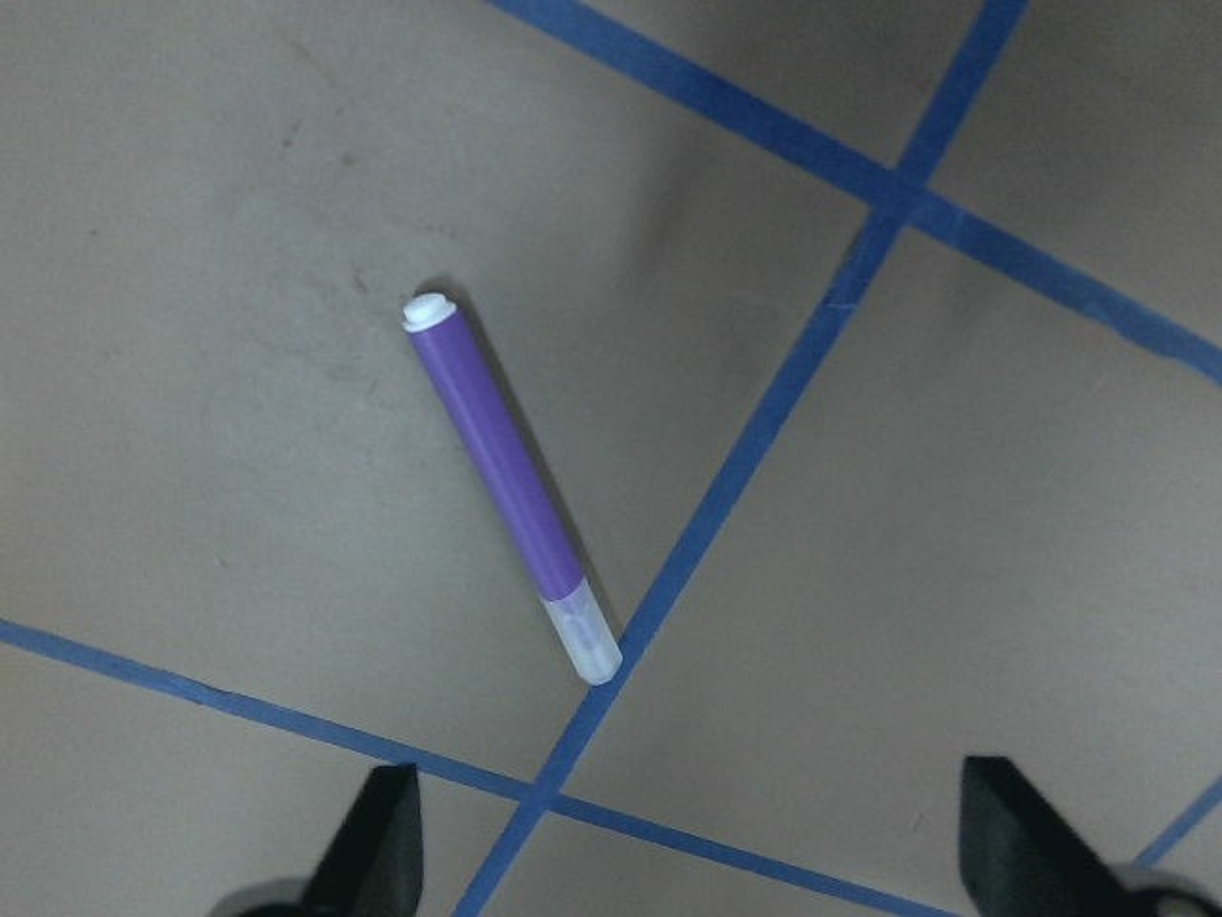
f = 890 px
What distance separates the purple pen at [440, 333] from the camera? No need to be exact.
Roughly 23 centimetres.
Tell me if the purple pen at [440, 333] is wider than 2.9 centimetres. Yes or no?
No.
